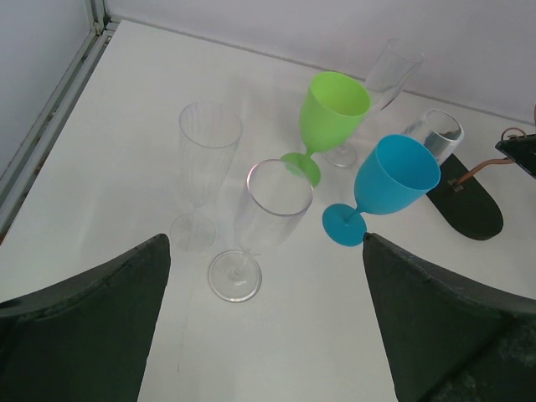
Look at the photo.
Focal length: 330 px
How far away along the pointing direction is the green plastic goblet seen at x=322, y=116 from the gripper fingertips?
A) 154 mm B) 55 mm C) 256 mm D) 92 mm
C) 256 mm
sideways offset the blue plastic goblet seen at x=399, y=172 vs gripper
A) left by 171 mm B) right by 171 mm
B) right by 171 mm
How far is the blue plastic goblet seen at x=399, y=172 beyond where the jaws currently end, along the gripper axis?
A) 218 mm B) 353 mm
A) 218 mm
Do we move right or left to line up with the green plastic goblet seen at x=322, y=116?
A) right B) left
A) right
